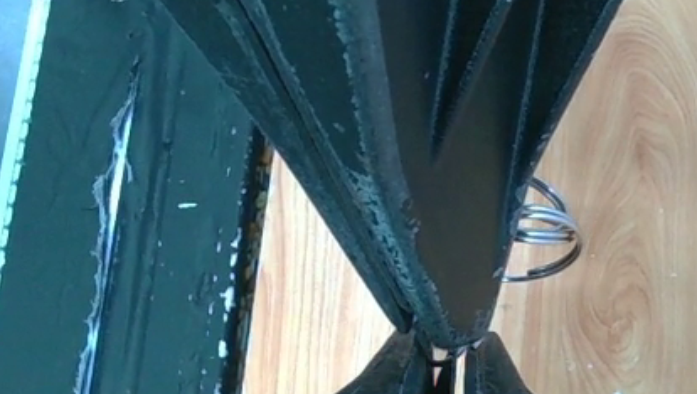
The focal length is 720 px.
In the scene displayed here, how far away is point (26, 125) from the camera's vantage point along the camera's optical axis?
400 millimetres

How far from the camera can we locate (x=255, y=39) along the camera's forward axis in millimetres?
84

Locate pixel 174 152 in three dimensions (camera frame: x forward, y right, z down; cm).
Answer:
(37.3, -8.1, -2.1)

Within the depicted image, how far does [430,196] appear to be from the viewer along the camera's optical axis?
91mm

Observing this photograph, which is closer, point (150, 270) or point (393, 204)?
point (393, 204)

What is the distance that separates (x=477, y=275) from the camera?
0.11m

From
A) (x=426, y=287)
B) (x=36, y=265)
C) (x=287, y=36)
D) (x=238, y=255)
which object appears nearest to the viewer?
(x=287, y=36)

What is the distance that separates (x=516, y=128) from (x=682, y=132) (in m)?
0.24

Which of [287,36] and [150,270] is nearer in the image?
[287,36]

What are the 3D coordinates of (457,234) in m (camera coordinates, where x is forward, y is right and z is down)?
(0.099, 0.015, 0.005)

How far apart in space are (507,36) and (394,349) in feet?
0.20

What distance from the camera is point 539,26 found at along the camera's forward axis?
0.333 ft

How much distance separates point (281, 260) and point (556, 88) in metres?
0.25

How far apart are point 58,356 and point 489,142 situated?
31.2 centimetres

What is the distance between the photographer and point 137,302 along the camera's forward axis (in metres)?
0.36

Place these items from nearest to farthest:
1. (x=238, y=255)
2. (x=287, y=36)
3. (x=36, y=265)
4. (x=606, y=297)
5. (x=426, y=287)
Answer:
(x=287, y=36)
(x=426, y=287)
(x=606, y=297)
(x=238, y=255)
(x=36, y=265)

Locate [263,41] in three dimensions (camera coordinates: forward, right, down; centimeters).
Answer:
(8.2, -0.9, -1.7)

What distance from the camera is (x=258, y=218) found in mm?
359

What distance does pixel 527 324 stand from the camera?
0.993 feet

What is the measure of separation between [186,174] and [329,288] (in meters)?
0.09

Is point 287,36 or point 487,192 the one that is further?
point 487,192

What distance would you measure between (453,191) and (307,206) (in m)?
0.25

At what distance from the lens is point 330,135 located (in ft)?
0.28
